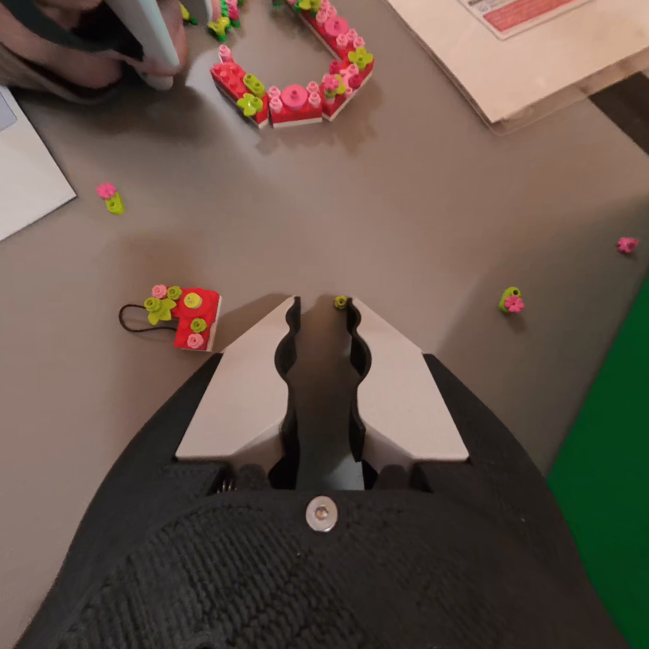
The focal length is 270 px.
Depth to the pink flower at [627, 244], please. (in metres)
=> About 0.161 m.
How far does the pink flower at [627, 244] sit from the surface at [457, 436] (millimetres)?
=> About 188 mm.
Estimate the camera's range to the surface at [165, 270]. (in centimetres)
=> About 15.9 cm.
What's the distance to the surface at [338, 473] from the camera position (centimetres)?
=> About 13.9 cm.
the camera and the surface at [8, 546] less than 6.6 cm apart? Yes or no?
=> No.
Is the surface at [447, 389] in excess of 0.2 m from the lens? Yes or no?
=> No.
